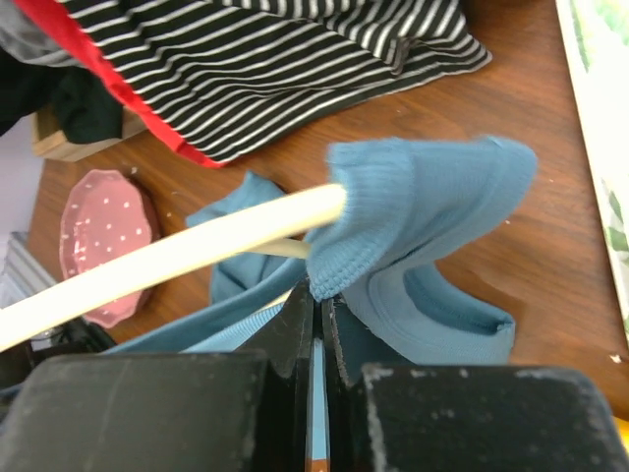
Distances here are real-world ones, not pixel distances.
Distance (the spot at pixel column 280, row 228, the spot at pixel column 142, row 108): 29.1 centimeters
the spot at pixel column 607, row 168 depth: 22.7 centimeters
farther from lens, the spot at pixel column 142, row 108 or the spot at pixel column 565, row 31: the spot at pixel column 142, row 108
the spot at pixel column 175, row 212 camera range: 43.9 centimeters
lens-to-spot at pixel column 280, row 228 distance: 10.4 centimeters
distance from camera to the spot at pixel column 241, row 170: 38.7 centimeters
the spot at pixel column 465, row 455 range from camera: 2.9 centimeters
